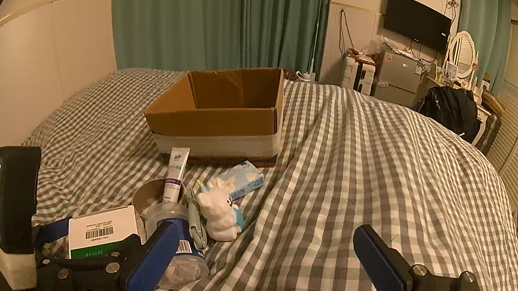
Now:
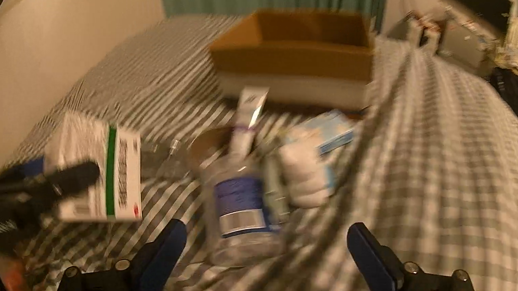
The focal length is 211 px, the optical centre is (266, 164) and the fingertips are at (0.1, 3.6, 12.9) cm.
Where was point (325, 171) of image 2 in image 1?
[235, 212]
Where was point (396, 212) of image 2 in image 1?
[288, 238]
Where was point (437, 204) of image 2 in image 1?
[325, 228]
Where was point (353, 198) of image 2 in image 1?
[254, 231]
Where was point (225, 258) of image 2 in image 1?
[164, 282]
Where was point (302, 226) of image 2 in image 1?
[219, 255]
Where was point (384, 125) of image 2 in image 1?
[291, 168]
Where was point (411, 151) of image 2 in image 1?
[310, 188]
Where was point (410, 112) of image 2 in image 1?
[316, 153]
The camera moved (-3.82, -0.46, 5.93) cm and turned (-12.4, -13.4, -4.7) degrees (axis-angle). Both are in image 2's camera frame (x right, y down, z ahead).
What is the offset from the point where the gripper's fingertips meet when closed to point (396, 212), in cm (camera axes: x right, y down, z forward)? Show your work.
In image 1: (288, 238)
Lens distortion: too large to triangulate
Depth by eye: about 13.8 cm
Right of the camera: about 10.1 cm
Down from the camera: about 3.7 cm
Offset = (right, down, depth) - fingertips = (10.1, 3.7, 13.8) - (0.1, 3.6, 12.9) = (10.0, 0.1, 0.9) cm
Between the fingers? no
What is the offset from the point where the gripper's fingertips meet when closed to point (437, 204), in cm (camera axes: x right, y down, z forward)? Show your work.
In image 1: (325, 228)
Lens distortion: too large to triangulate
Depth by eye: about 12.3 cm
Right of the camera: about 13.5 cm
Down from the camera: about 3.2 cm
Offset = (right, down, depth) - fingertips = (13.5, 3.2, 12.3) - (0.1, 3.6, 12.9) = (13.4, -0.4, -0.6) cm
Between the fingers? no
